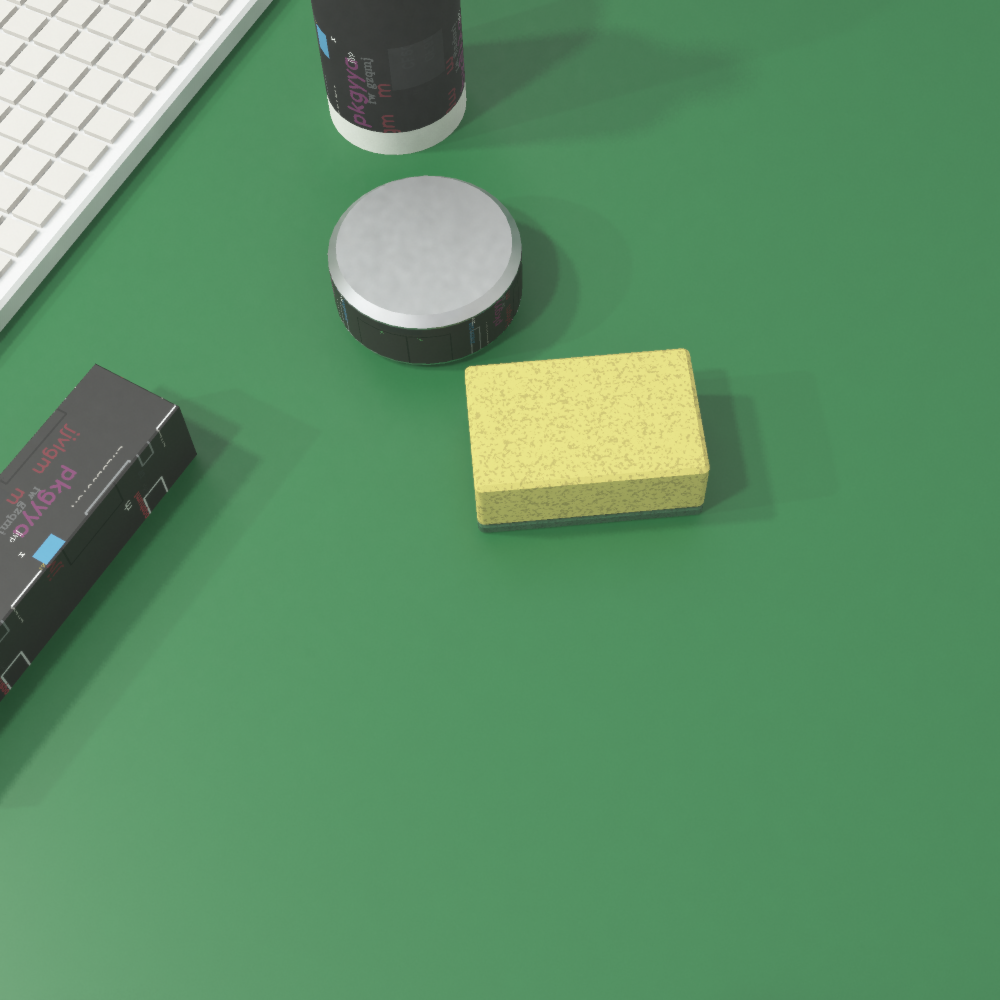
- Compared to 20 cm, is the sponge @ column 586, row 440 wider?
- No.
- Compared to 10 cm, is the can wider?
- No.
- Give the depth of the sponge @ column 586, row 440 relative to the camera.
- 62.8 cm.
